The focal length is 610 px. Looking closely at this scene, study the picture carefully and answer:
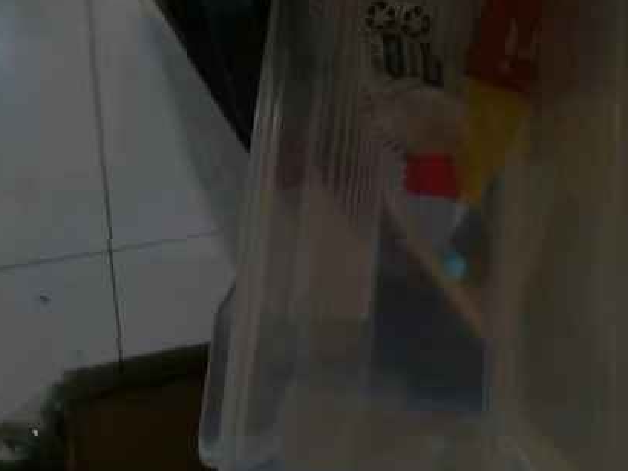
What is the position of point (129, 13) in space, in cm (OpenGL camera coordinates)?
(-23.1, 28.1, -79.2)

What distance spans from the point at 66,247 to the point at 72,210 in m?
0.063

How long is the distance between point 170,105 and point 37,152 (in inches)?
7.29

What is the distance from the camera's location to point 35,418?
111.6 cm

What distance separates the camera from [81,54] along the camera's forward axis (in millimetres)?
805

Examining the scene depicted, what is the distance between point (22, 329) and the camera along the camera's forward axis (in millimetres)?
994

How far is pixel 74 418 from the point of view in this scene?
1.073 m

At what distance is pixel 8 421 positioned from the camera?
3.577ft

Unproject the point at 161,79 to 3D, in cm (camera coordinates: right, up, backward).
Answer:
(-20.6, 21.5, -85.7)

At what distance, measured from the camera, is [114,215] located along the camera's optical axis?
94.7 cm

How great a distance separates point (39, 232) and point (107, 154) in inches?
6.04

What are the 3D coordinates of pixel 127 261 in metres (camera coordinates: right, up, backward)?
(-0.292, -0.041, -1.004)

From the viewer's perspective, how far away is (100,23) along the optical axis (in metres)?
0.788

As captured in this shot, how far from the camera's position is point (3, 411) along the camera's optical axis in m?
1.075

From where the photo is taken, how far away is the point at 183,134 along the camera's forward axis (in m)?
0.914
